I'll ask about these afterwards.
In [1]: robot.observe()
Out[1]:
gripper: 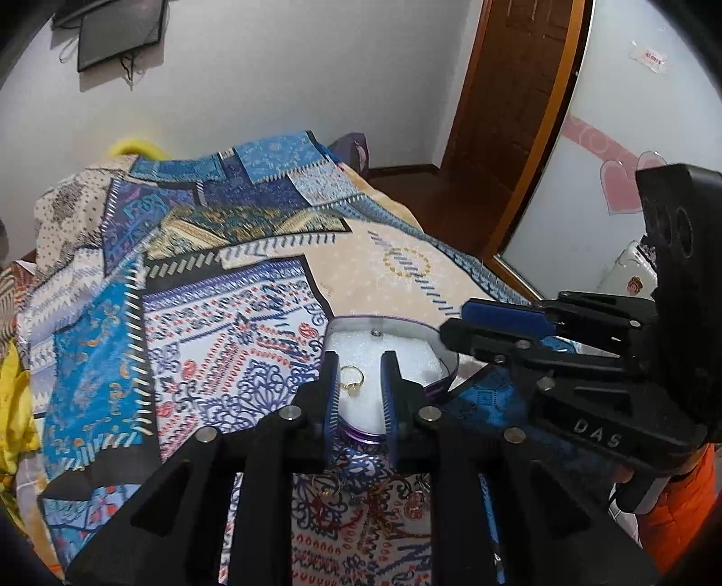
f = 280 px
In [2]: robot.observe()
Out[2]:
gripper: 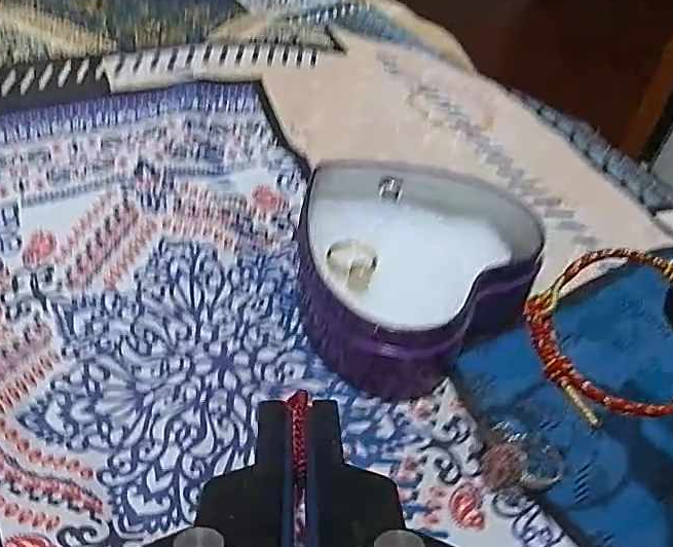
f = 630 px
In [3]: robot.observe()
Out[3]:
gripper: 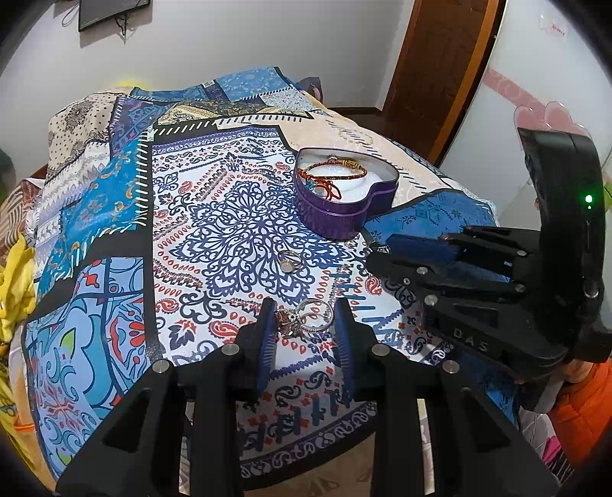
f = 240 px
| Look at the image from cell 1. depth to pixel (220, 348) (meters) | 0.198 |
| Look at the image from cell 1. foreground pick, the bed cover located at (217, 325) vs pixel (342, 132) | bed cover located at (217, 325) |
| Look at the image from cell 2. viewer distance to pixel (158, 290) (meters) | 0.241 |
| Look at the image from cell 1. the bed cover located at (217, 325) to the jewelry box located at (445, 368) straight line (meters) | 0.184 |
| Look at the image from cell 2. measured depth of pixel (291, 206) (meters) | 0.292 |
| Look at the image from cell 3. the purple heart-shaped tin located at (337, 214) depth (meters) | 0.170 |
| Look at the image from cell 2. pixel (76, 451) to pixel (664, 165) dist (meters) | 1.360 |
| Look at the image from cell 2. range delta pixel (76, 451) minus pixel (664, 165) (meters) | -1.059 |
